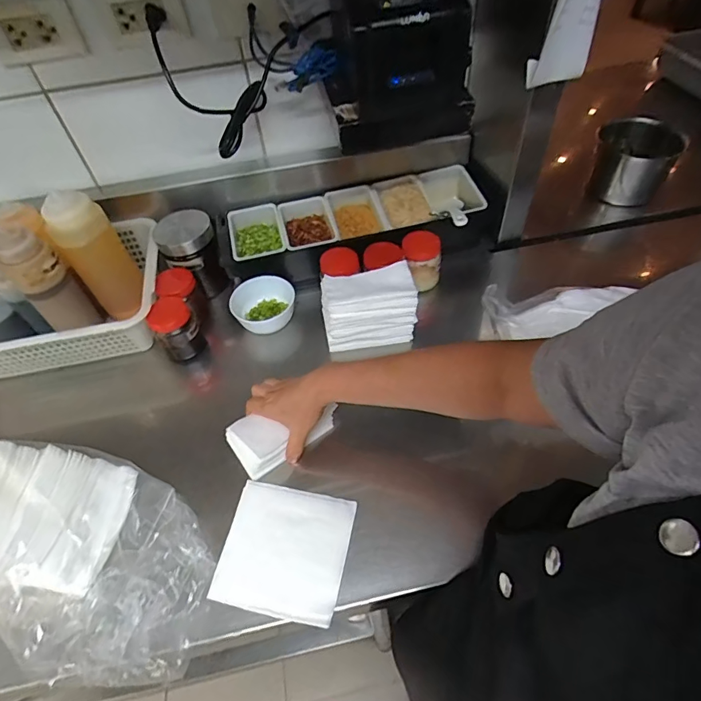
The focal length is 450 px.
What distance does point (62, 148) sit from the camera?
0.740 meters

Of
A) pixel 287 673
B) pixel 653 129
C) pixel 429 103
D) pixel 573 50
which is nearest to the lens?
pixel 429 103

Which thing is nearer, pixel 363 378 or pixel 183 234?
pixel 363 378

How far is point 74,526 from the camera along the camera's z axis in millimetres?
518

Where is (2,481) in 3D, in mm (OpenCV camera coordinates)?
(-395, 149, 512)

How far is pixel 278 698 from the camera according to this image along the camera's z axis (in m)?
1.113

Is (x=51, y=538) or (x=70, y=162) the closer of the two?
(x=51, y=538)

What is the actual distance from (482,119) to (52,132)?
2.482 ft

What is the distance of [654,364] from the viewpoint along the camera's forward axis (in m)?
0.207

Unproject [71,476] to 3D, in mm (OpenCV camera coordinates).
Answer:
(-340, 154, 550)

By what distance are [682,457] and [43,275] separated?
723mm

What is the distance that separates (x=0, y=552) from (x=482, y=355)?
1.734ft

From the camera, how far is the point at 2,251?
587 millimetres

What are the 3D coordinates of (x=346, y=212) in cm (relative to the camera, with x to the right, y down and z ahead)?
(-0.7, -25.6, 83.6)

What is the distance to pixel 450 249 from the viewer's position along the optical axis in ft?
2.797

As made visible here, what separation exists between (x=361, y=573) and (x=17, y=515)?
38.7 centimetres

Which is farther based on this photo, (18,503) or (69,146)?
(69,146)

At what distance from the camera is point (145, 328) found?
0.699m

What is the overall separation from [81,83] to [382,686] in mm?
1382

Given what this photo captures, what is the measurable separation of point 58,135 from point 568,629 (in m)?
0.903

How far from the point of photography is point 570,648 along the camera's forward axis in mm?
225

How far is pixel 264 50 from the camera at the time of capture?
0.661 m

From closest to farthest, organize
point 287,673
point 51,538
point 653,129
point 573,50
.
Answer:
point 51,538 → point 573,50 → point 653,129 → point 287,673
